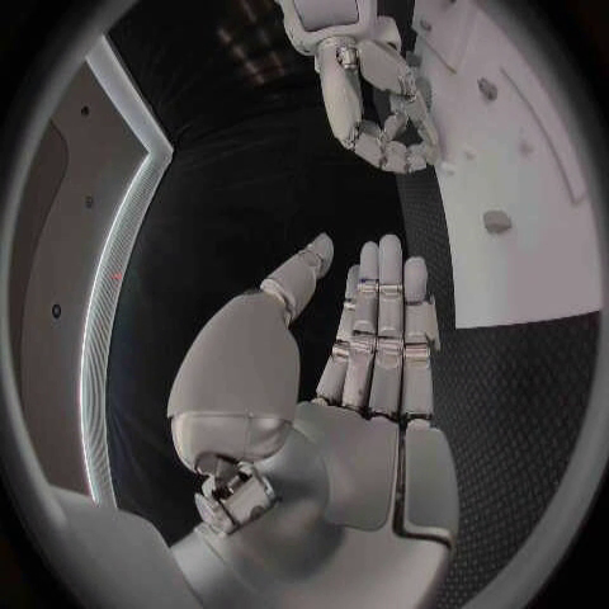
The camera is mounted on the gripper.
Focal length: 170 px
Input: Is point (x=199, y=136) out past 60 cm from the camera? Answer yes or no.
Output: yes
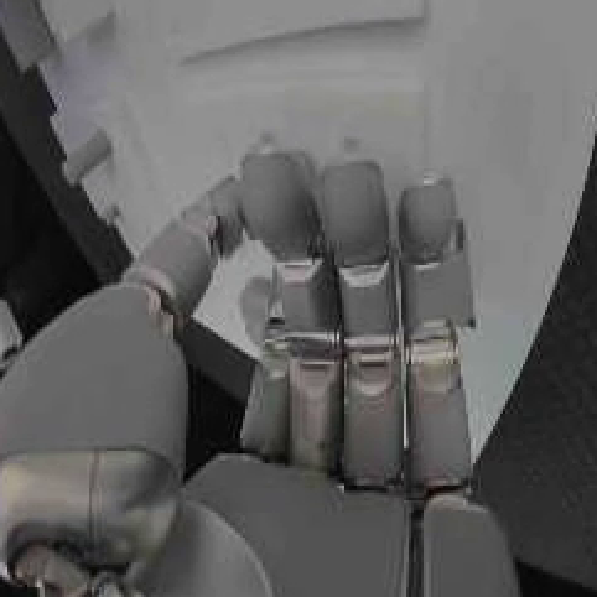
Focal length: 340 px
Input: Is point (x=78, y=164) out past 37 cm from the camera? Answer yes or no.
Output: no
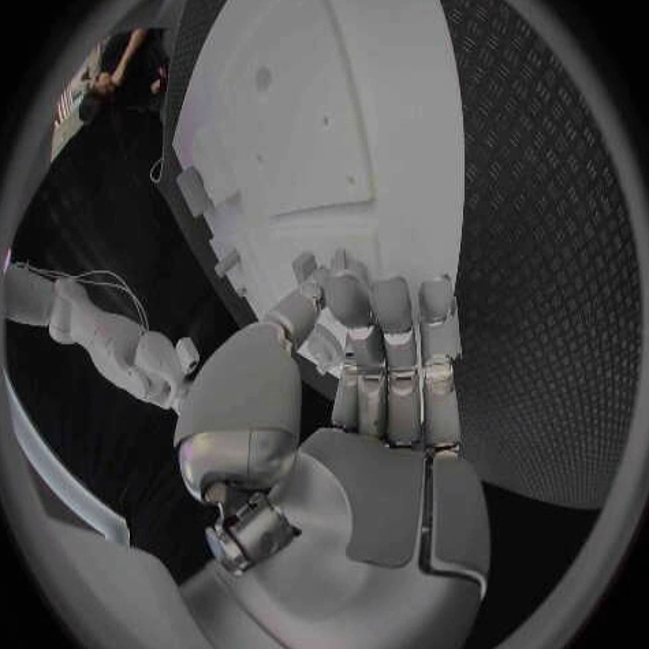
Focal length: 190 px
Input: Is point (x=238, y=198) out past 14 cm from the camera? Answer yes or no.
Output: yes
